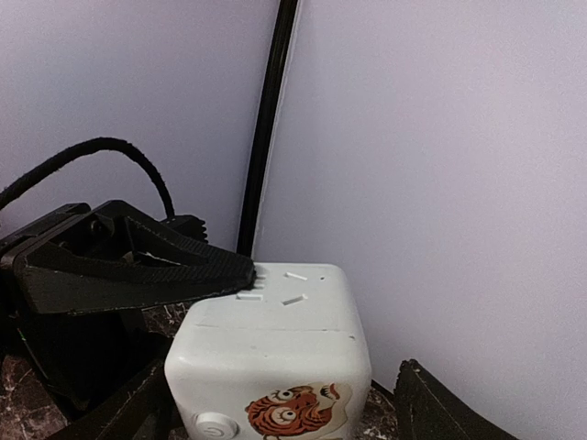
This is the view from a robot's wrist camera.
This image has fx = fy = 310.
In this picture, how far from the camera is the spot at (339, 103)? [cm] 59.1 cm
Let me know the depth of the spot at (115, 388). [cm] 12.5 cm
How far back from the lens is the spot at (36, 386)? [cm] 36.5 cm
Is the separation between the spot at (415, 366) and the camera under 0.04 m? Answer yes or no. no
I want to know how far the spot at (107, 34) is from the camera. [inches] 16.7 in
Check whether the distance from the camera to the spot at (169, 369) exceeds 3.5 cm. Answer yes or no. yes
